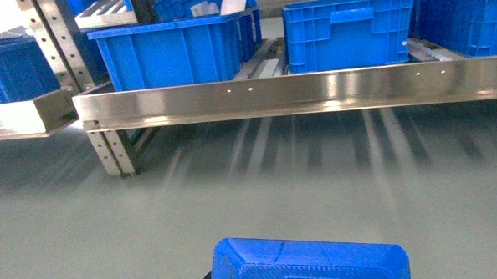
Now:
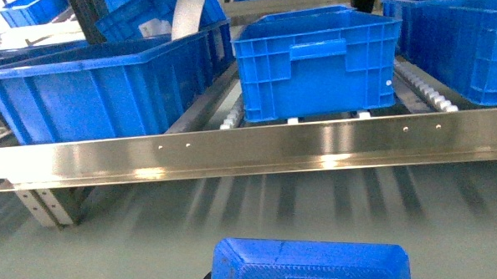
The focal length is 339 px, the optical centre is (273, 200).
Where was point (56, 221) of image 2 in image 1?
[120, 170]
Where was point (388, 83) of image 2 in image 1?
[404, 43]
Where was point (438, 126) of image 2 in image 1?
[444, 72]
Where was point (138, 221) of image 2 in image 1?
[189, 171]
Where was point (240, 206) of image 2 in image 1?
[275, 158]
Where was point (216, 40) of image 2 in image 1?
[252, 22]
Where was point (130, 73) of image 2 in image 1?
[212, 31]
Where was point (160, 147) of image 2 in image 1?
[228, 91]
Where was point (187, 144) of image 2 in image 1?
[250, 89]
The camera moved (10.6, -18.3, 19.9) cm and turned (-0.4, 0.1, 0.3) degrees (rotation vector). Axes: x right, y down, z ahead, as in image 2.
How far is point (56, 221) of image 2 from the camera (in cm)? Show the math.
Match in image 1: (120, 170)
Lens distortion: small
With the camera's turn undone = (120, 170) rotated by (0.4, -0.1, -0.3) degrees = (119, 168)
Disparity in x = 119 - 56 = 63 px
Pixels from centre = 119 - 273 = -154 px
Depth = (focal length * move right - pixels from centre * move ahead) / disparity = (339 * 10.6 - (-154) * 19.9) / 63 = (3593.4 - (-3064.6)) / 63 = 6658 / 63 = 105.7 cm
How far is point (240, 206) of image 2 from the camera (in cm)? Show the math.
Match in image 1: (275, 158)
Lens distortion: small
With the camera's turn undone = (275, 158) rotated by (0.4, -0.1, -0.3) degrees = (274, 156)
Disparity in y = 156 - 206 = -50 px
Pixels from centre = 156 - 200 = -44 px
Depth = (focal length * move down - pixels from centre * move ahead) / disparity = (339 * (-18.3) - (-44) * 19.9) / (-50) = (-6203.7 - (-875.6)) / (-50) = -5328.1 / (-50) = 106.6 cm
